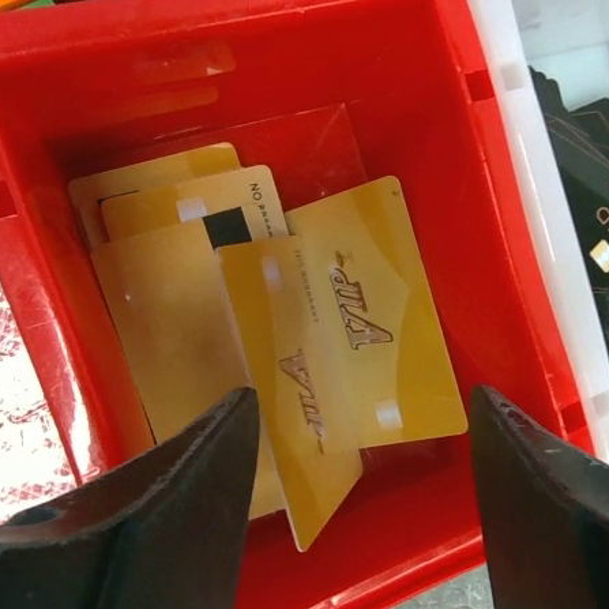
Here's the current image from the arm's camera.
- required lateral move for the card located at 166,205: left
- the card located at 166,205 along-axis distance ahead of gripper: 68 mm
